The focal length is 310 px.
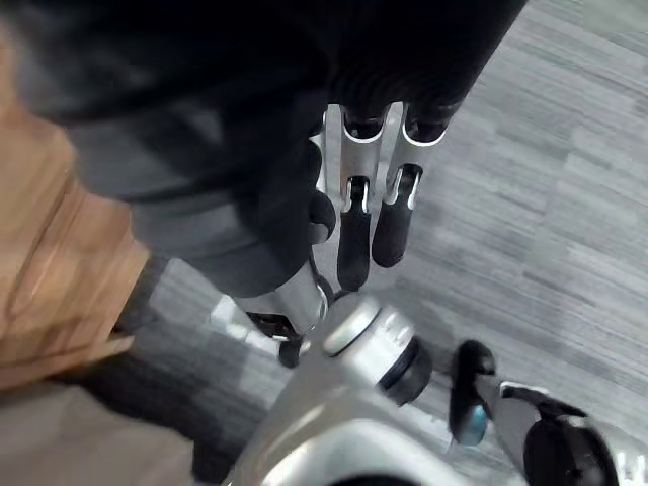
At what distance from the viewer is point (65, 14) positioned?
4.2 centimetres

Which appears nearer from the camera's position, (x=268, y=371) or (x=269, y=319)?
(x=269, y=319)

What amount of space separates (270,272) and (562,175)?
2.288ft

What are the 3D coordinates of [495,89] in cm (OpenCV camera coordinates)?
(34.3, -31.6, 58.7)

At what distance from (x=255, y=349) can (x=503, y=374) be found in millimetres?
487

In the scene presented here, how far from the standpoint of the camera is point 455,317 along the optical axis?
0.608m

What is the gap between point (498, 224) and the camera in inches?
22.97

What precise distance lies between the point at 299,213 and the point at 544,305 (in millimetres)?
681

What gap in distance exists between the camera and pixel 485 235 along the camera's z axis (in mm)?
587

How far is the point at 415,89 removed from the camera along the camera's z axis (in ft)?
0.218

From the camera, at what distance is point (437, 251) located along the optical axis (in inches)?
23.71

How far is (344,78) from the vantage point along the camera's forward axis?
6.2 centimetres

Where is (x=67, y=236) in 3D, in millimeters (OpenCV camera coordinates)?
(-270, -20, 332)

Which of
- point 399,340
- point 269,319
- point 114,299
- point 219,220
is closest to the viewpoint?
point 219,220

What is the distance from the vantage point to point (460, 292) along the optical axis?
60.2cm

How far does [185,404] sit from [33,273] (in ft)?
1.388

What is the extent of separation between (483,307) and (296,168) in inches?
25.25

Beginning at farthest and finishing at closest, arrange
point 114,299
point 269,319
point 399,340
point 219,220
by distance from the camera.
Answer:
point 114,299 → point 399,340 → point 269,319 → point 219,220

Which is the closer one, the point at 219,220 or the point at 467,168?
the point at 219,220

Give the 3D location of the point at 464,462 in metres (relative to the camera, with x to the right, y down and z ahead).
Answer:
(0.266, 0.373, 0.550)

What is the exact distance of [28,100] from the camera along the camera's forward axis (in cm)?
4.2

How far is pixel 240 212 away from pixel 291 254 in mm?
20

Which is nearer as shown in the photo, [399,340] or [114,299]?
[399,340]
